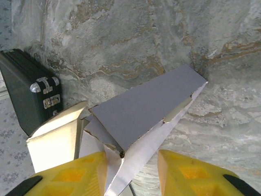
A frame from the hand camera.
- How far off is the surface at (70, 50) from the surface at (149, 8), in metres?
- 0.192 m
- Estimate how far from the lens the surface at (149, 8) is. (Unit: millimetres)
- 178 mm
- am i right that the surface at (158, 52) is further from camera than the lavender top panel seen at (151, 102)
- yes
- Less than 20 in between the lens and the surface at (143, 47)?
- yes
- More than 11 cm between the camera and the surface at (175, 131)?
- yes
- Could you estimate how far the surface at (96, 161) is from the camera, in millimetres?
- 78 mm
